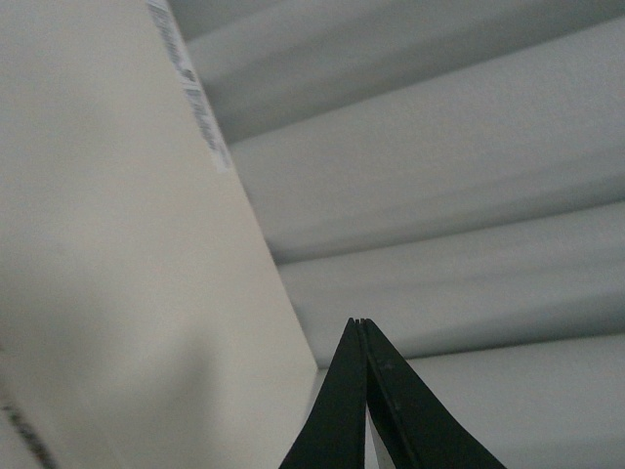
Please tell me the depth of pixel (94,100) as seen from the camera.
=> 16.8 centimeters
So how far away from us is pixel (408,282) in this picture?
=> 28.3 centimeters
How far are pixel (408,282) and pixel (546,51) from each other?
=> 16.4 centimeters
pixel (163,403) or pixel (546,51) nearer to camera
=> pixel (163,403)
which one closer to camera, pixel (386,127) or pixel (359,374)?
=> pixel (359,374)
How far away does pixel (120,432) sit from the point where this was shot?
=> 13.4 centimeters
